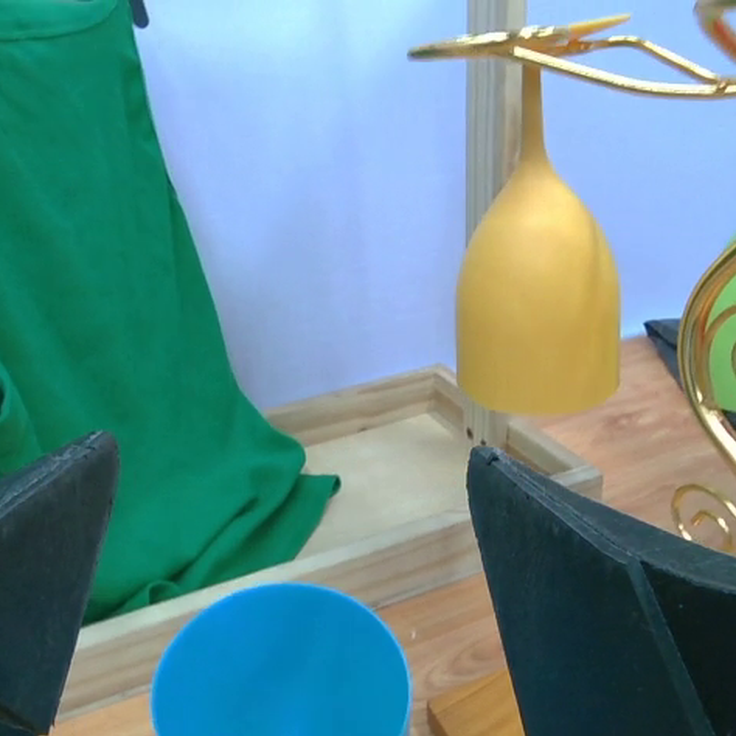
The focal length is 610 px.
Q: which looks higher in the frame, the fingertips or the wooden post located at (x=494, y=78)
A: the wooden post located at (x=494, y=78)
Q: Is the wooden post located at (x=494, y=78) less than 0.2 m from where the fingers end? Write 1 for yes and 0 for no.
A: 0
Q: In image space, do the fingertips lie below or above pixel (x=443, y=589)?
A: above
